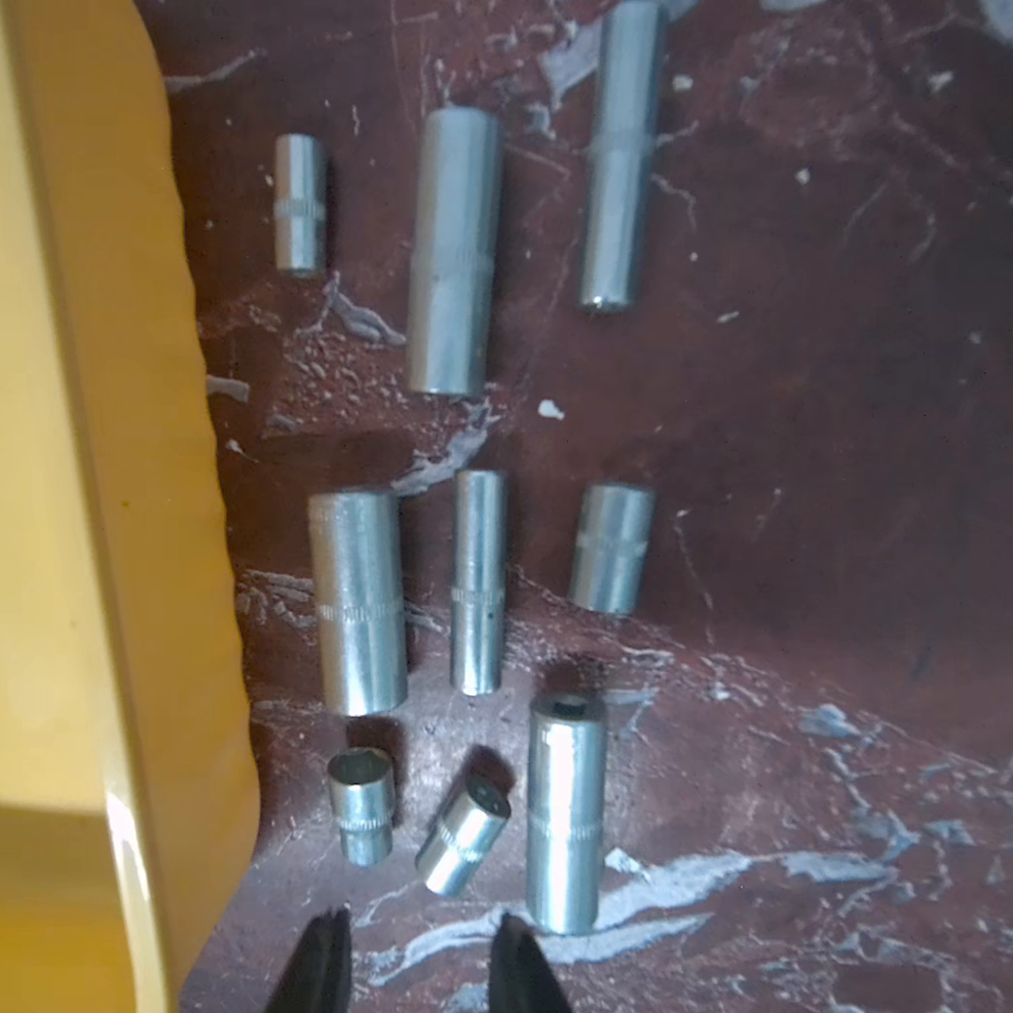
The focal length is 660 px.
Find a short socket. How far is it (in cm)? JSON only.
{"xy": [353, 517], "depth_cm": 13.9}
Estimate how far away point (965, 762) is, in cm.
13.8
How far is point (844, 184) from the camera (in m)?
0.123
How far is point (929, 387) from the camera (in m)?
0.127
